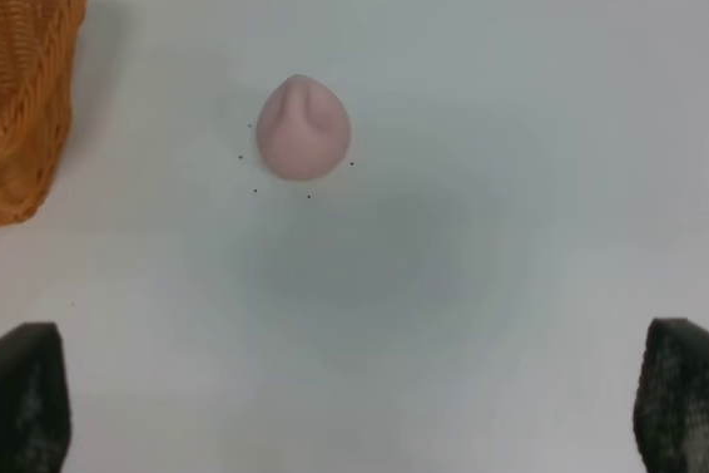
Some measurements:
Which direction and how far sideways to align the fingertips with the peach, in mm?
left by 16 mm

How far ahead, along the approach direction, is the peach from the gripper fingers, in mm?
around 360 mm

